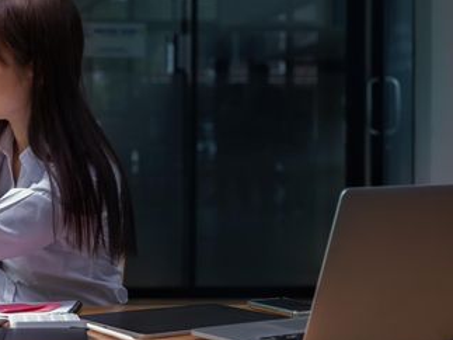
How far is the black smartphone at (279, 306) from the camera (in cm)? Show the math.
Edges: (247, 302), (310, 308)
True size across the view ≈ 10.5 cm
Size in the image = √((310 - 247)² + (308 - 302)²) = 63 px
Focal length ≈ 1810 px
Distance from the camera = focal length × true size / size in the image = 1810 × 10.5 / 63 = 301.7 cm
